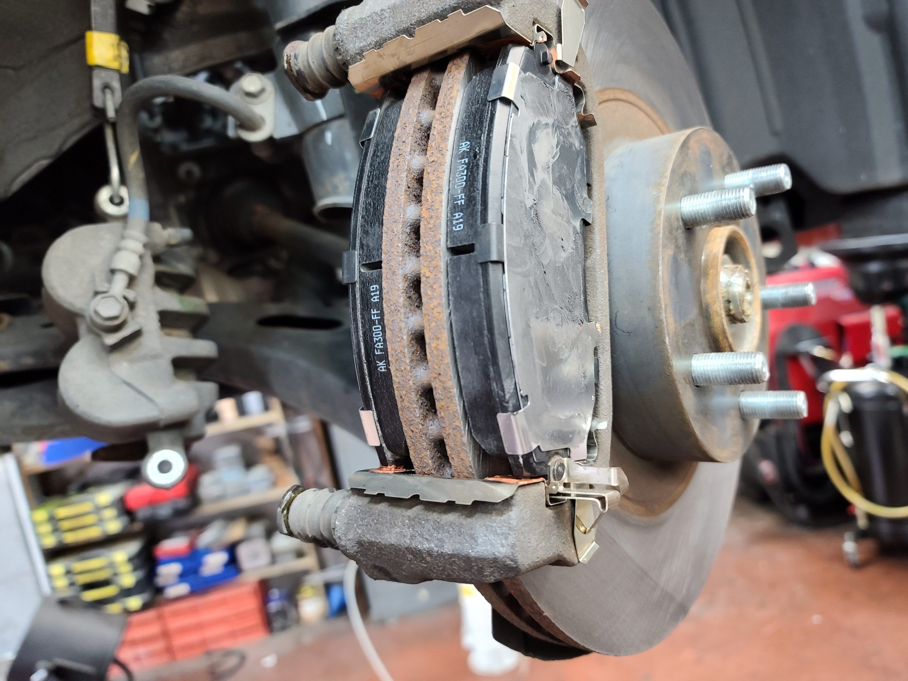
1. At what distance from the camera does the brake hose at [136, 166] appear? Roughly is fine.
Seen from the camera, the brake hose at [136, 166] lies at a depth of 31 cm.
